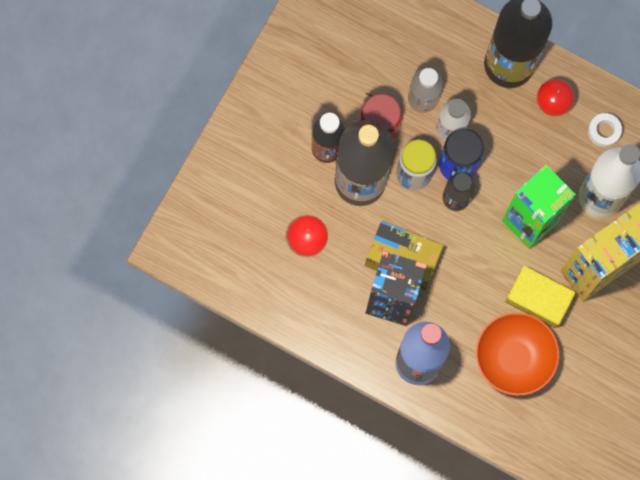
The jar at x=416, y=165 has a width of 0.06 m.
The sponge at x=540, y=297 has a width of 0.07 m.
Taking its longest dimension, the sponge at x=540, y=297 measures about 0.10 m.
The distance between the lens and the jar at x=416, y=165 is 3.46 m.
